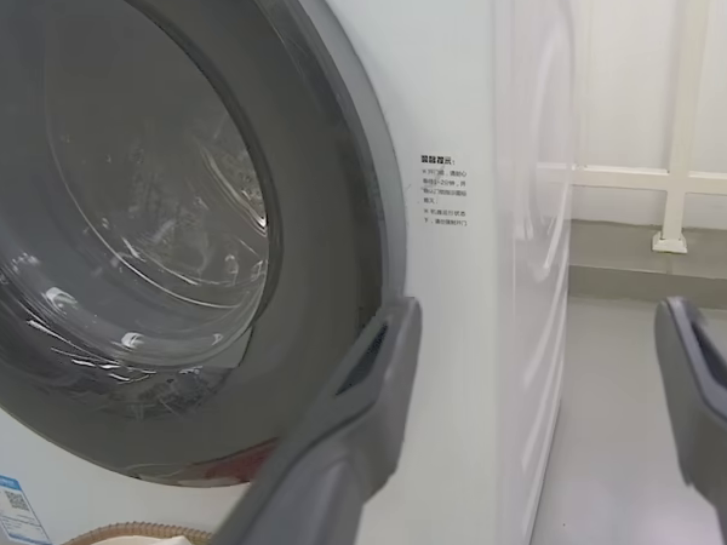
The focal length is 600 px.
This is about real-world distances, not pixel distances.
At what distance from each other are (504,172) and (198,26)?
0.206m

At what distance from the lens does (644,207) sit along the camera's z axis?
50.91 inches

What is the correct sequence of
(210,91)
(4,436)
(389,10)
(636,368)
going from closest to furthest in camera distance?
(389,10)
(210,91)
(4,436)
(636,368)

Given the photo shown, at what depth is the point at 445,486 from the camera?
1.608ft

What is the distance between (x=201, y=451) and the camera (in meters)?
0.548

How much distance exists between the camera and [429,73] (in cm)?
36.0

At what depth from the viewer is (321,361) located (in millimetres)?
461

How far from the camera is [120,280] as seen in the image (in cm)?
61.5

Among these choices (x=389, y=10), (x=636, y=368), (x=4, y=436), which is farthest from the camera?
(x=636, y=368)

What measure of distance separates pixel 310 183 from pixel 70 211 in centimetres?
31.6

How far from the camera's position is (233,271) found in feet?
1.793

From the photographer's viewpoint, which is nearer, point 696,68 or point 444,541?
point 444,541

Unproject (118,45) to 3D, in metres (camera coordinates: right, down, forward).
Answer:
(-0.177, -0.168, 0.494)

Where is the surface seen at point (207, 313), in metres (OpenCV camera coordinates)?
(-0.131, 0.036, 0.570)

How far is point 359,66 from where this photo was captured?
381 mm

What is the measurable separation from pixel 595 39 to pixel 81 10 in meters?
1.018

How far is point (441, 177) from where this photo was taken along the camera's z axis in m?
0.383

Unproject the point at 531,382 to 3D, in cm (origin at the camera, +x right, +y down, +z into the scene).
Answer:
(16.2, 11.0, 56.7)

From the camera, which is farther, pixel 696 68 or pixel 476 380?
pixel 696 68

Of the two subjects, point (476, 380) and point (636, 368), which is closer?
point (476, 380)

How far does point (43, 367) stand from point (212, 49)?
0.353m

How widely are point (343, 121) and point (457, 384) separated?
0.675 ft

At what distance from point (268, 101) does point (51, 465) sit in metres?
0.503
